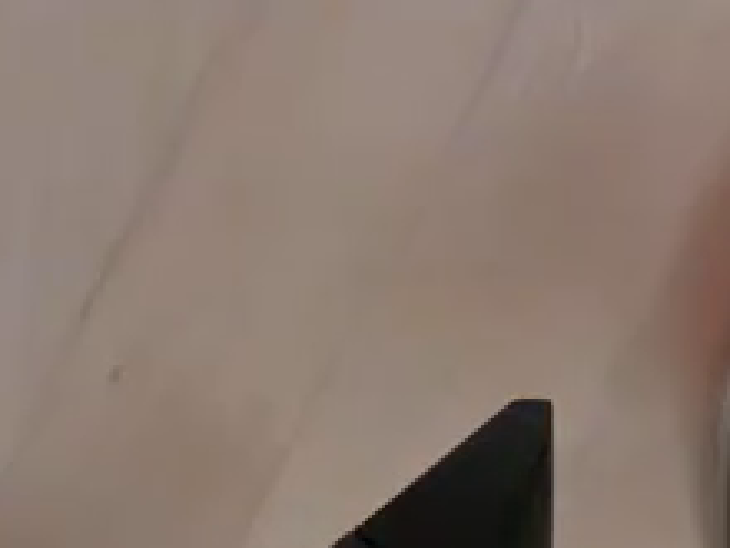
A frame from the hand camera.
**In this picture, how far from the camera is the point at (170, 383)?**
20.6 centimeters

**what is distance between the point at (728, 430) and the point at (170, 383)**
10.2 centimeters

**Estimate depth: the point at (326, 111).**
19.3 centimeters

**If I'm looking through this camera, how far away is the point at (296, 453)?**
20.4 centimeters

**Using depth, how far is the point at (326, 111) from the point at (605, 68)?**
5.0 centimeters

**If I'm looking through this camera, how far away is the point at (283, 293)?**
20.0 centimeters

